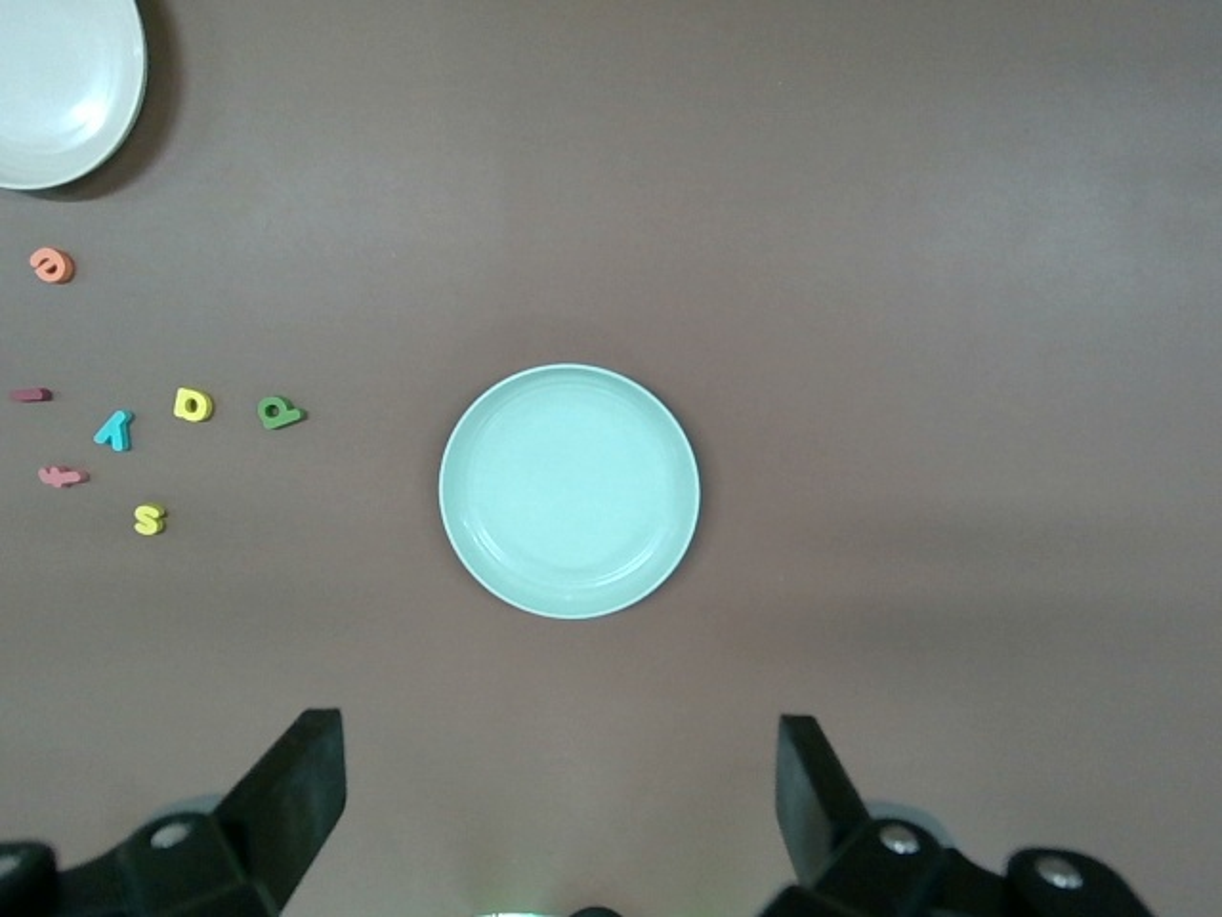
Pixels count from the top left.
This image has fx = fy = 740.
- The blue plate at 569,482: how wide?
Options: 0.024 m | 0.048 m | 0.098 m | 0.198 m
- 0.198 m
